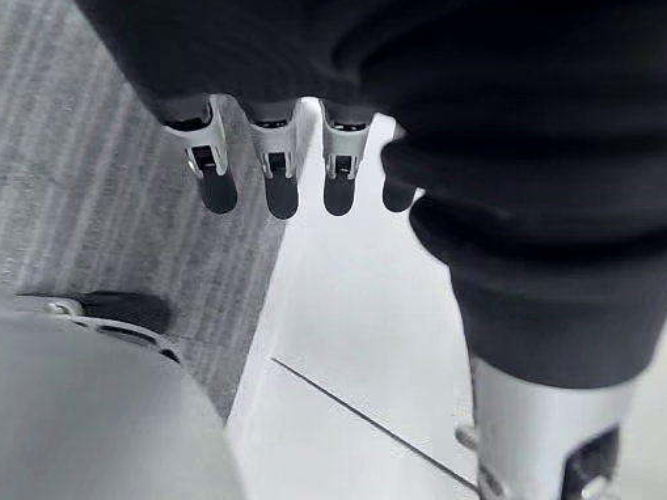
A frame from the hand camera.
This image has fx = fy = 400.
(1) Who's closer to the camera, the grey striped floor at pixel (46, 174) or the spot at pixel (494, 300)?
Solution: spot at pixel (494, 300)
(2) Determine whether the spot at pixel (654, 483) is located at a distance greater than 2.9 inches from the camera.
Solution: yes
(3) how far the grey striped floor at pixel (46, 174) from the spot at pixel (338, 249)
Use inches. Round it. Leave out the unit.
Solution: 14
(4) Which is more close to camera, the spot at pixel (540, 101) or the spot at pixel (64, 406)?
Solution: spot at pixel (540, 101)
